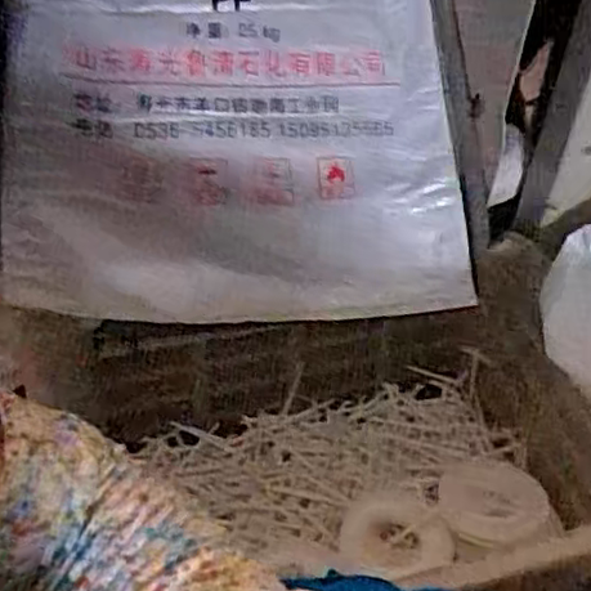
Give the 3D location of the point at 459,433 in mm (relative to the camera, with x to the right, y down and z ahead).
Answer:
(230, 194, 1173)

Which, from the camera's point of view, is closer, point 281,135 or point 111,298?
point 111,298

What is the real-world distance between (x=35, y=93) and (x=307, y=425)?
1.824ft

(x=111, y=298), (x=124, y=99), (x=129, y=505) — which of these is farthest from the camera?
(x=124, y=99)

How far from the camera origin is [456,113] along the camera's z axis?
3.694ft

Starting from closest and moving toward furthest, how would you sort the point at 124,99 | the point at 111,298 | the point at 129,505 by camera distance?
1. the point at 129,505
2. the point at 111,298
3. the point at 124,99

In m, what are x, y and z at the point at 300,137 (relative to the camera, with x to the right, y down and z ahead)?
(0.007, -0.212, 1.108)

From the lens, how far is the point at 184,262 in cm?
101.3

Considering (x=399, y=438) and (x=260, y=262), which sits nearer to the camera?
(x=260, y=262)

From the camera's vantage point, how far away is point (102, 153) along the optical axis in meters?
1.04

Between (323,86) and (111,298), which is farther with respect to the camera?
(323,86)

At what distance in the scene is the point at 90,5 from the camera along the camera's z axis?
1071 millimetres

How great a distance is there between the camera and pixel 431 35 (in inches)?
46.24

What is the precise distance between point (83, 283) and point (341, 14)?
51.8cm

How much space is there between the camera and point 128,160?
1.05m

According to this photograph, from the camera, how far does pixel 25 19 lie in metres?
1.04

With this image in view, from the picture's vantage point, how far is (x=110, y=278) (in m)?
0.98

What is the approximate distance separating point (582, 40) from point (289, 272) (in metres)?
0.45

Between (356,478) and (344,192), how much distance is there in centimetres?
37.8

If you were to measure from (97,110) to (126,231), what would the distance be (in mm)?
172

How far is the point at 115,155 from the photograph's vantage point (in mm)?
1051

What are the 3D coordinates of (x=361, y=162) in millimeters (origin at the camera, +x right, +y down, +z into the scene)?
(88, -177, 1103)

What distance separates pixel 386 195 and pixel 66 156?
0.40 m
